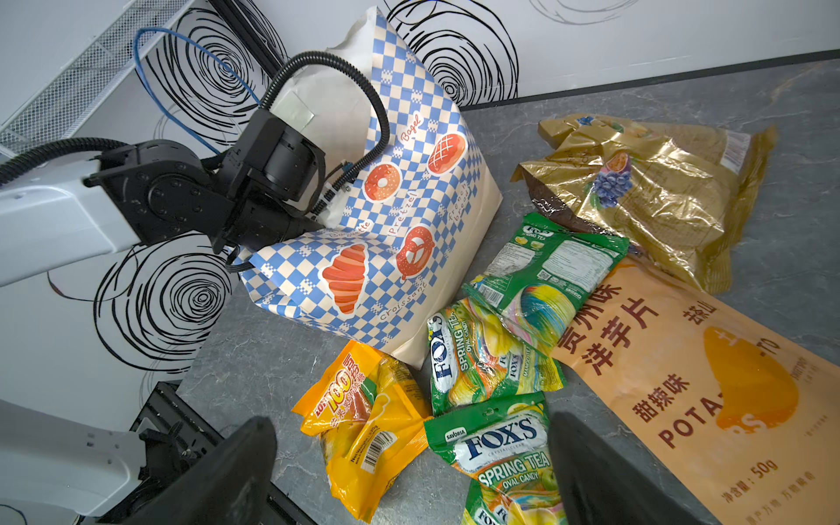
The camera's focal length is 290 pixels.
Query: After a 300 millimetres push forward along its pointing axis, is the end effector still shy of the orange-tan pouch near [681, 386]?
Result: No
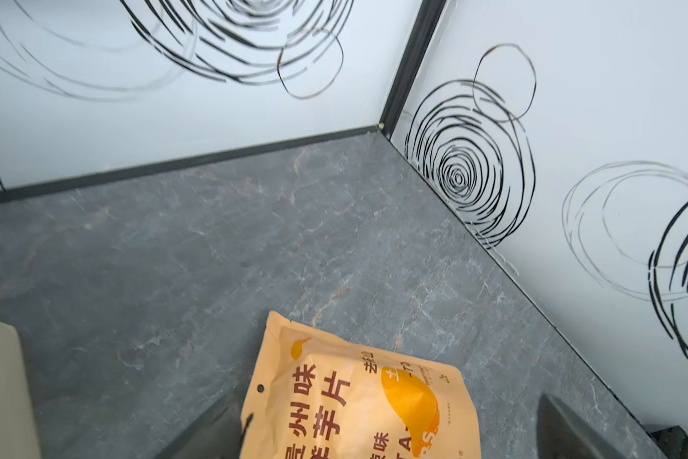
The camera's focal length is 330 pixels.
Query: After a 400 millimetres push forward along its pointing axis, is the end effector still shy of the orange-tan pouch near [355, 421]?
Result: No
